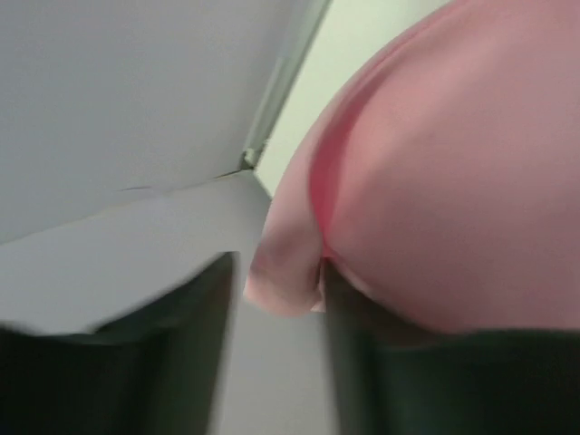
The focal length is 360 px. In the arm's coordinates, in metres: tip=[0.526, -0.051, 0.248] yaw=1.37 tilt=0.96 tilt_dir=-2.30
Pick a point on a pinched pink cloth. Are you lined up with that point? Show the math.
Pinched pink cloth: pixel (433, 178)
Where the gripper would land if it went straight down: (276, 262)
Error right in the picture ≈ 0.033 m
Error up in the picture ≈ 0.034 m
Picture right, in the arm's axes = (cos(yaw), sin(yaw)) = (cos(1.37), sin(1.37)) = (0.199, 0.980)
Picture up, in the arm's axes = (-sin(yaw), cos(yaw)) = (-0.980, 0.199)
Move = error right * picture right + error up * picture up = 0.033 * (0.199, 0.980) + 0.034 * (-0.980, 0.199) = (-0.027, 0.039) m
Goal = tip + move = (0.526, -0.051) + (-0.027, 0.039) = (0.499, -0.012) m
Distance to move = sqrt((-0.027)^2 + 0.039^2) = 0.047 m
Lined up (within 0.02 m)? 0.047 >= 0.02, so no
